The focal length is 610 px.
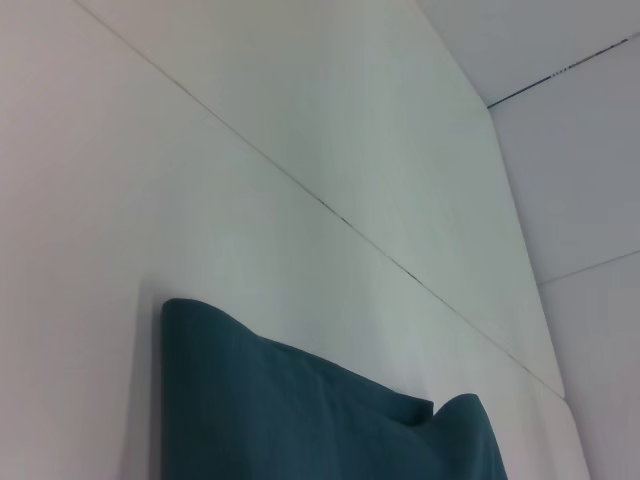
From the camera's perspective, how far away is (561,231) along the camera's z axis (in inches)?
38.68

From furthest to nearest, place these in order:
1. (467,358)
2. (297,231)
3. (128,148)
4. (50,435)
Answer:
(467,358), (297,231), (128,148), (50,435)

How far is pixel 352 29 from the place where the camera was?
0.657 m

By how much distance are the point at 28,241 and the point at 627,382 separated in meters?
0.830

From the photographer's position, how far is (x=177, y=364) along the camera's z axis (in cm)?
26.1

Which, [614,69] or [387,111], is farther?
[614,69]

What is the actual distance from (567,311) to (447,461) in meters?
0.642

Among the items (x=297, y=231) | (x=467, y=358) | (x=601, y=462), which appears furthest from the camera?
(x=601, y=462)

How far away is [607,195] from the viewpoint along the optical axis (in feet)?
3.144

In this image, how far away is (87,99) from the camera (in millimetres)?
290

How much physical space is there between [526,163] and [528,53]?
18.7 centimetres

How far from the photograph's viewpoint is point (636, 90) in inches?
38.99

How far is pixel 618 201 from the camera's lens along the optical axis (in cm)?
94.5

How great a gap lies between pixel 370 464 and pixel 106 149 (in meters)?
0.213

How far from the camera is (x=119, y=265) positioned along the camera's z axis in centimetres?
26.8

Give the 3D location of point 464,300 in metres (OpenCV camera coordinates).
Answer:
(0.159, 0.060, 0.642)

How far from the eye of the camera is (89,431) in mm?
228

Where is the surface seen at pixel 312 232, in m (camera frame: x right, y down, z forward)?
(-0.001, -0.008, 0.423)

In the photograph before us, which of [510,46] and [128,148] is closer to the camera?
[128,148]

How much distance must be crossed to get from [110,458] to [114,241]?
0.092m

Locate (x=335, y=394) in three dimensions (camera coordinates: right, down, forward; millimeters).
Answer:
(13, 86, 347)

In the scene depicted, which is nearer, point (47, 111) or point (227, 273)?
point (47, 111)

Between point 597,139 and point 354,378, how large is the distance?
0.802 meters
